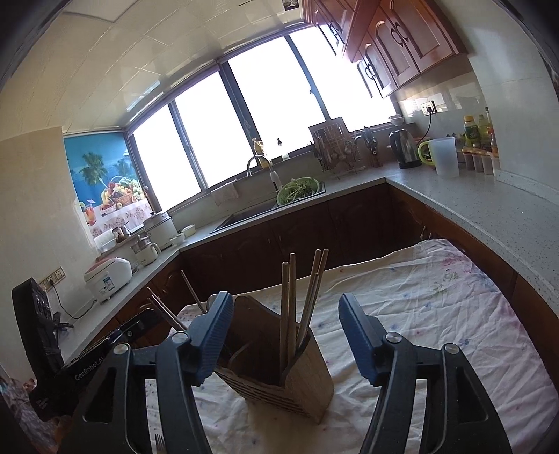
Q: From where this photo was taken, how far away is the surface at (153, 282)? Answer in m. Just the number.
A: 1.12
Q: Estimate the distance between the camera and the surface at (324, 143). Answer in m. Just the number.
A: 1.36
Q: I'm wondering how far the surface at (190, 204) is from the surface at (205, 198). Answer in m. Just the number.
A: 0.18
